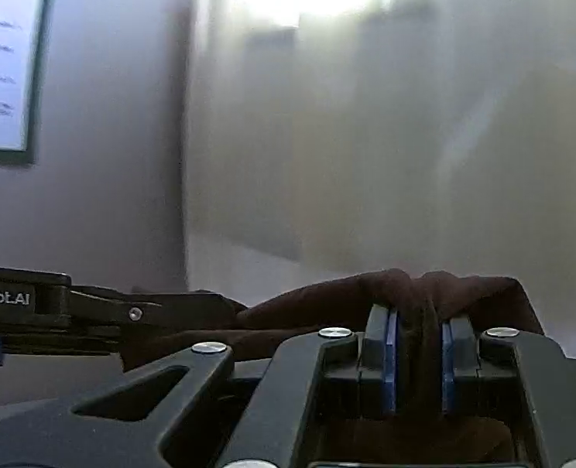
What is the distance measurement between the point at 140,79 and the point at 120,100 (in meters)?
0.064

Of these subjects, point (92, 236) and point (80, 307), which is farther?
point (92, 236)

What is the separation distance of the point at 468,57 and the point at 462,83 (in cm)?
3.2

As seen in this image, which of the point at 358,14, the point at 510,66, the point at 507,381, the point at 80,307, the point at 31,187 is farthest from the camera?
the point at 31,187

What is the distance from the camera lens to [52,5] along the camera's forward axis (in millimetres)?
1054

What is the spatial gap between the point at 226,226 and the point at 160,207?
20.9cm

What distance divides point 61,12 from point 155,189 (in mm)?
429

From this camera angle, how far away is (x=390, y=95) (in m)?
0.750

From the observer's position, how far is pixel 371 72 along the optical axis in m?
0.776

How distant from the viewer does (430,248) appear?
71.3 cm

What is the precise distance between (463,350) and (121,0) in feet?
3.985

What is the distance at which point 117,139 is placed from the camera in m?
1.185

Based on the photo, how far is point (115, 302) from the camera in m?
0.275

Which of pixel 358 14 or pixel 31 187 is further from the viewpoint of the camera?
pixel 31 187

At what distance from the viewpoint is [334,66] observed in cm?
84.1

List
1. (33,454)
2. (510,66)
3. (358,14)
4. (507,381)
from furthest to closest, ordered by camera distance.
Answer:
1. (358,14)
2. (510,66)
3. (507,381)
4. (33,454)

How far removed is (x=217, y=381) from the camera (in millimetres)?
85

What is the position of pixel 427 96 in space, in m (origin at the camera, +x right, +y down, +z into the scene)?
(0.173, -0.174, 0.698)

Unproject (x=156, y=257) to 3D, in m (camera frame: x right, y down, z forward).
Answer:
(-0.294, 0.054, 1.267)

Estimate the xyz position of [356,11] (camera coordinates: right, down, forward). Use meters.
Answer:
(0.092, -0.322, 0.794)

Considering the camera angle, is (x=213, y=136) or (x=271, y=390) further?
(x=213, y=136)

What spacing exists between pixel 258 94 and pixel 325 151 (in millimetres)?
221

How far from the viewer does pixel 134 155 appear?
1.211 m
